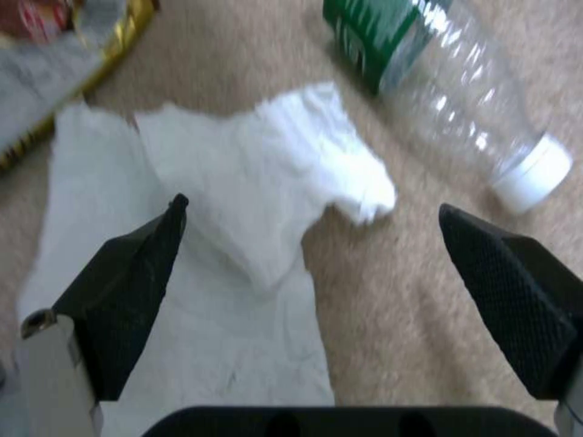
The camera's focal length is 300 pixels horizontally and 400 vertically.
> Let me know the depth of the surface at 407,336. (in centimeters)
14.0 cm
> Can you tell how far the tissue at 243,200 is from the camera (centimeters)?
14.3 cm
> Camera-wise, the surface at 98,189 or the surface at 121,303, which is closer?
The surface at 121,303
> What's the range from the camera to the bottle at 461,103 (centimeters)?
14.8 cm
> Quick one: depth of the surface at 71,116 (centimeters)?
15.7 cm
